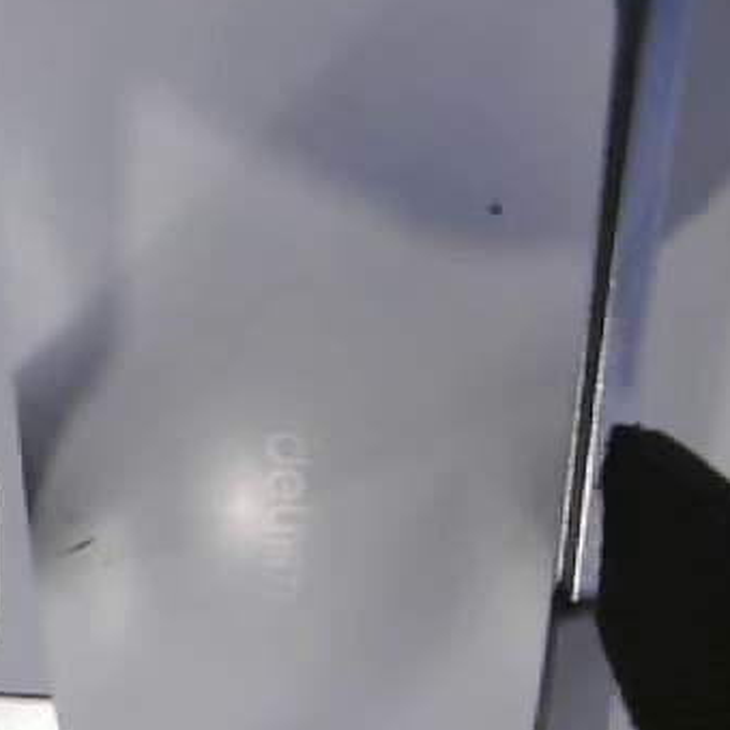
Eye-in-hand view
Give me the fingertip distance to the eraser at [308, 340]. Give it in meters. 0.019 m
